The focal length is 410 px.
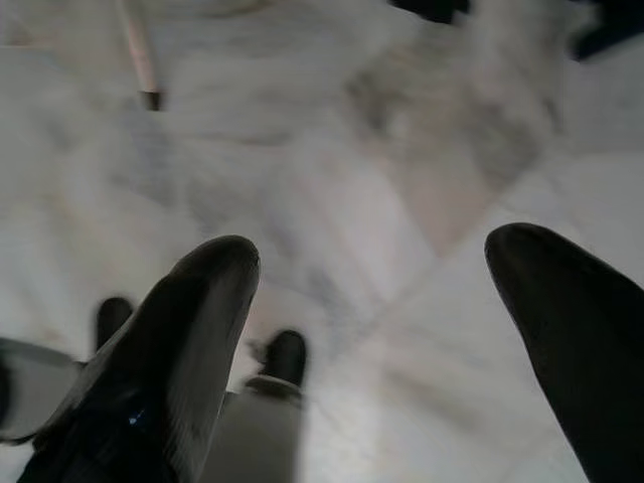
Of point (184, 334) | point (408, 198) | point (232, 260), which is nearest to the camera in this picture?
point (184, 334)

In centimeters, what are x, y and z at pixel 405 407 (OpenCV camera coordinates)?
(13.5, 27.7, 66.0)

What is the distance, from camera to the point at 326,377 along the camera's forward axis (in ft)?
2.167

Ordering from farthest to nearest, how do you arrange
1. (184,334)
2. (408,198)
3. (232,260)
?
(408,198) > (232,260) > (184,334)

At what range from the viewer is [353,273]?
2.160ft

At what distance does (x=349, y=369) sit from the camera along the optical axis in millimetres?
661

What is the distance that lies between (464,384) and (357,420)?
0.184m

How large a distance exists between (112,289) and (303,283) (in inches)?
12.49

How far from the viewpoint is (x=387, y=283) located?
0.659m

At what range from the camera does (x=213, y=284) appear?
0.240ft

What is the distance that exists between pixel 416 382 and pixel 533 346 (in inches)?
24.59

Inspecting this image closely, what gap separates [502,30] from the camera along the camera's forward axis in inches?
29.58

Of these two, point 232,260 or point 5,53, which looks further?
point 5,53

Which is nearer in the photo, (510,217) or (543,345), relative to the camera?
(543,345)

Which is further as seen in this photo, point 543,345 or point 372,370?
point 372,370

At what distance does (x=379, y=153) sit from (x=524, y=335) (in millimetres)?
596

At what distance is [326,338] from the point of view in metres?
0.660

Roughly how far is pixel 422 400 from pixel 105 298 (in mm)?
549

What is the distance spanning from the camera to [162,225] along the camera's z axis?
66.4 centimetres

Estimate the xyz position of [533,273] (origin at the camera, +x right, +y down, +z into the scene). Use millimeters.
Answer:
(43, 7, 82)

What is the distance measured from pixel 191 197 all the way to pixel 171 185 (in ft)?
0.132

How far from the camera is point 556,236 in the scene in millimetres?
86

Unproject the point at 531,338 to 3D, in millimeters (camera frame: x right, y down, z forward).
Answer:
(44, 21, 84)
